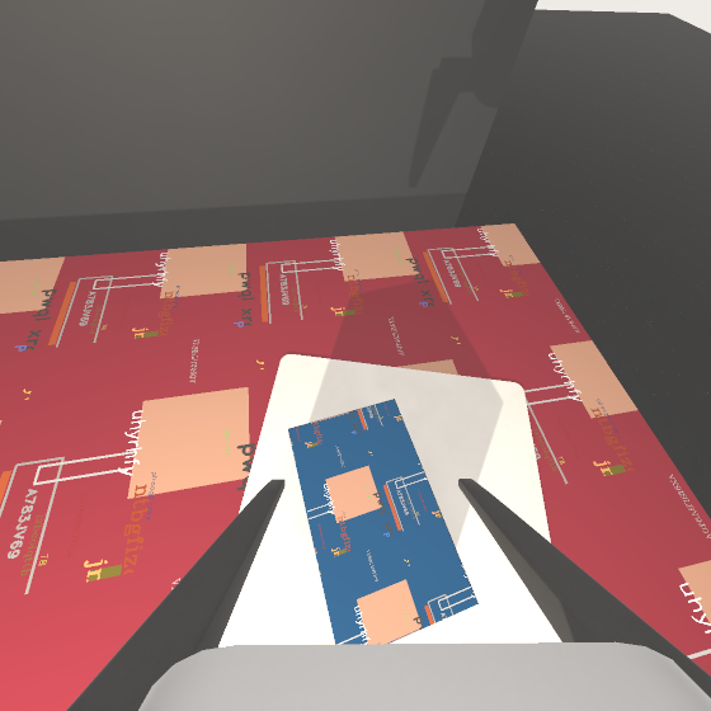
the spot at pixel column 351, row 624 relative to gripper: left: 0.01 m, then down: 0.08 m, then forward: 0.01 m
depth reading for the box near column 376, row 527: 0.20 m
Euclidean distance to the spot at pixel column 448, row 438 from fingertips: 0.16 m
